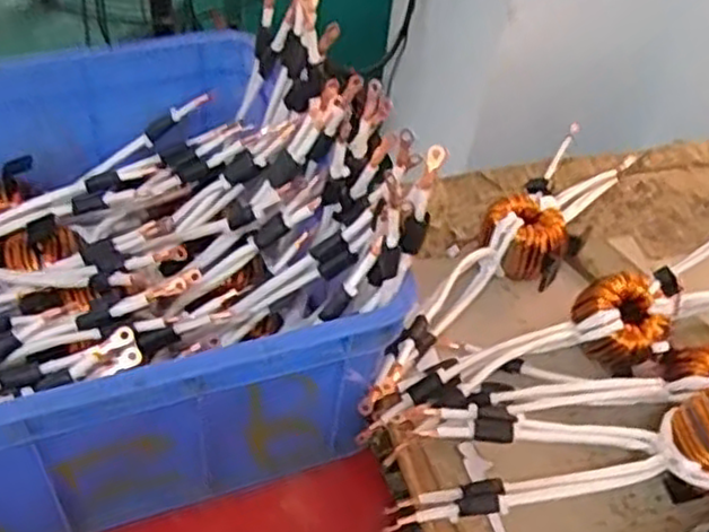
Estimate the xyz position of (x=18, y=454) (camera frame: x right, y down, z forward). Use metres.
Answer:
(-0.241, 0.136, 0.546)

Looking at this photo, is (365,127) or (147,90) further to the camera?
(147,90)

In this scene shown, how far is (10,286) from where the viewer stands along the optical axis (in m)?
0.710

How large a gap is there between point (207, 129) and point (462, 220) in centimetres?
29.8

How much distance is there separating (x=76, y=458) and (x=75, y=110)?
389mm

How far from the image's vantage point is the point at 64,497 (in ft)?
1.999

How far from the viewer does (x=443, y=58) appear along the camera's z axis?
5.327ft

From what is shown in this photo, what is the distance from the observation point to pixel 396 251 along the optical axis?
58.0 centimetres

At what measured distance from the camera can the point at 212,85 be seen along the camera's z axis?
2.804ft

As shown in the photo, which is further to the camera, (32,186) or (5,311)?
(32,186)

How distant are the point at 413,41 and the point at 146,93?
1003 mm

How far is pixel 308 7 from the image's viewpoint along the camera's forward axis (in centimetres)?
72.0

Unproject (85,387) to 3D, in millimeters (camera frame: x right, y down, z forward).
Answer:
(-182, 83, 521)

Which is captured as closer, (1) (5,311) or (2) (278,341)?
(2) (278,341)

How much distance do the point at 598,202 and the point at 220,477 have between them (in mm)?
555

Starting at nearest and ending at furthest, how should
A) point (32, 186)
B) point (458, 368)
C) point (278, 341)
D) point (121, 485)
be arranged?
1. point (278, 341)
2. point (121, 485)
3. point (458, 368)
4. point (32, 186)

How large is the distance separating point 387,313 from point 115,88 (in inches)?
16.18

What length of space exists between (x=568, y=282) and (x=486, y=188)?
0.517 feet

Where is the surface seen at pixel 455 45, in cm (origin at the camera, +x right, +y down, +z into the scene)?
(19.3, -41.1, 157.5)

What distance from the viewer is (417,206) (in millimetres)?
567

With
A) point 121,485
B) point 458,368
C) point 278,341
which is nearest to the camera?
point 278,341

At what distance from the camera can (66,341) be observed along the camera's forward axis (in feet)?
2.052

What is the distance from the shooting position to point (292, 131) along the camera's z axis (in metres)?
0.739
